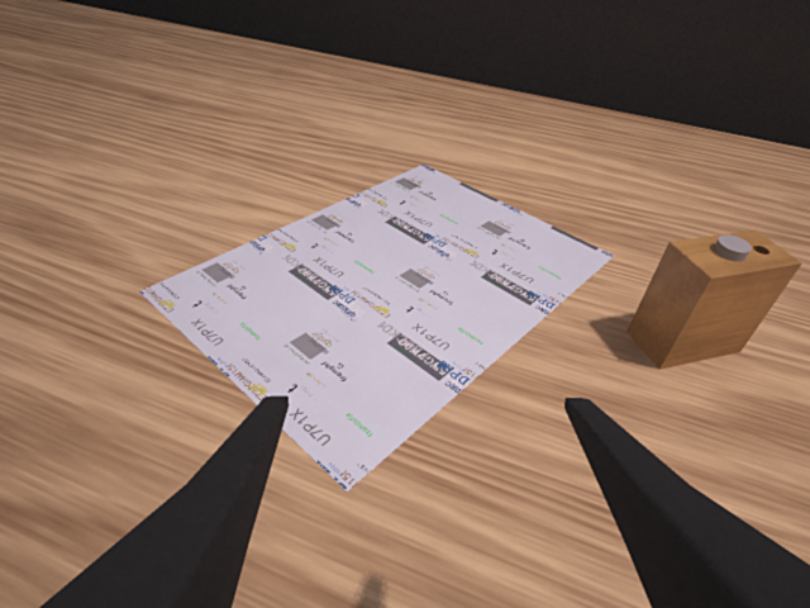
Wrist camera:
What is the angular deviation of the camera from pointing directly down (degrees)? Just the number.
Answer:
49
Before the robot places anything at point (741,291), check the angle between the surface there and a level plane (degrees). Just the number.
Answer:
90
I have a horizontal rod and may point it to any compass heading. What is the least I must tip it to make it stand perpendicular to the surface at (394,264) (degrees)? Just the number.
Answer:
90
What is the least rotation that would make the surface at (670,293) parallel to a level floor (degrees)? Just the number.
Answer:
90
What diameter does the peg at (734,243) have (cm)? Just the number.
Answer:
2
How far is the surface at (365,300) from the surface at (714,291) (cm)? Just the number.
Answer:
22
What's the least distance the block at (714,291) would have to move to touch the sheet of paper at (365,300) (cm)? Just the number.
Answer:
5
